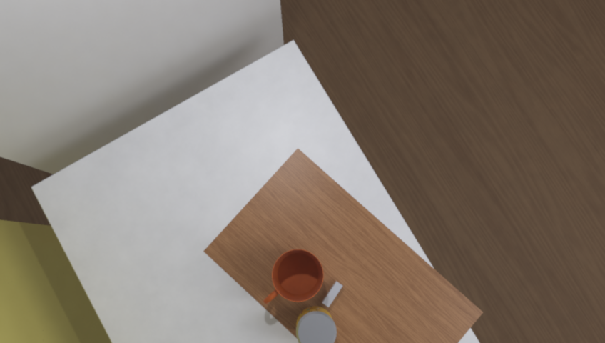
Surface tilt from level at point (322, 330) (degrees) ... 0
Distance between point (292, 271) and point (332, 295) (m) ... 0.093
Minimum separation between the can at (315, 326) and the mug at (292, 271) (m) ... 0.022
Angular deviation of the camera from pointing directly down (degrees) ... 9
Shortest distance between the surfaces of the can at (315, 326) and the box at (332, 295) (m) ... 0.007
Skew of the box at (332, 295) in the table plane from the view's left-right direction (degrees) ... 55
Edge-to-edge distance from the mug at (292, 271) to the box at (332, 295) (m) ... 0.028
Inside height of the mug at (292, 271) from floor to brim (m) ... 0.096
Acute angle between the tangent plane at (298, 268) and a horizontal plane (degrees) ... 0
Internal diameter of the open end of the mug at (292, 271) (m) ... 0.094
